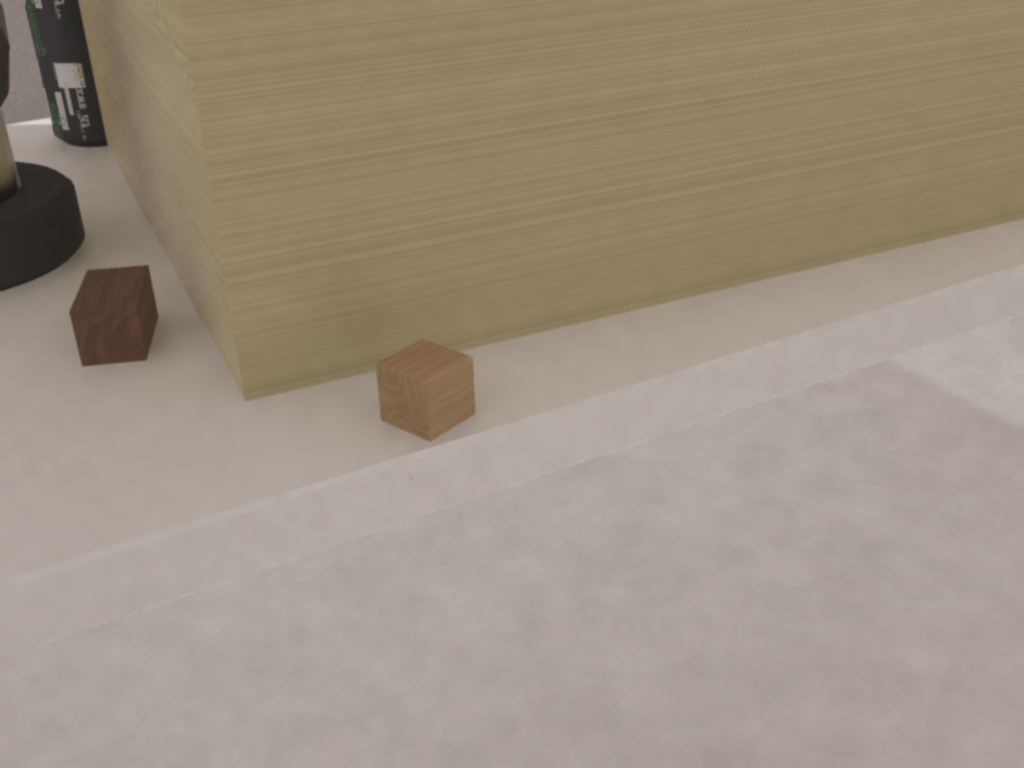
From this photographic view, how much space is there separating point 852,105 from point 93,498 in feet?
1.254

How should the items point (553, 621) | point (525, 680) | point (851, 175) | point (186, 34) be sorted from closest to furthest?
point (186, 34), point (851, 175), point (525, 680), point (553, 621)

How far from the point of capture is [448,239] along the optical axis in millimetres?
474

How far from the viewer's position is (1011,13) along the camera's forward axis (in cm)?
55.5

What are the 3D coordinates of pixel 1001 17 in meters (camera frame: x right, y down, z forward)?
(0.241, -0.180, 0.554)

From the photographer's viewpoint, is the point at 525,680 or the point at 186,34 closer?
the point at 186,34

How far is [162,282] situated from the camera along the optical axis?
22.72 inches

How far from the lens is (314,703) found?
1175 mm

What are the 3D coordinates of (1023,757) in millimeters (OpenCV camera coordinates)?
(495, 362, 1089)

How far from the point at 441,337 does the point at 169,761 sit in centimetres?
79.4

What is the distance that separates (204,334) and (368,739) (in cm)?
71.6

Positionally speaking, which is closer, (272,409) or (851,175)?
(272,409)

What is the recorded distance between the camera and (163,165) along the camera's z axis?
0.532m

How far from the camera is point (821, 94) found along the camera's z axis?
526 millimetres

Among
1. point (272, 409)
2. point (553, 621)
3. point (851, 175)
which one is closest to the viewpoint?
point (272, 409)

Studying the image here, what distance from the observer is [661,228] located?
52.0 cm

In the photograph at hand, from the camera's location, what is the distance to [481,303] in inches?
19.50

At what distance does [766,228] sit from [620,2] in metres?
0.142

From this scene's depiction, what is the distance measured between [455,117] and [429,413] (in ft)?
0.397

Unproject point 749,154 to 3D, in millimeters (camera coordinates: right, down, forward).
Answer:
(111, -107, 523)

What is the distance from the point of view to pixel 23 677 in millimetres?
1220

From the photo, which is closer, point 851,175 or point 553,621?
point 851,175

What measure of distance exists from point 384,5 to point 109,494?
207 mm
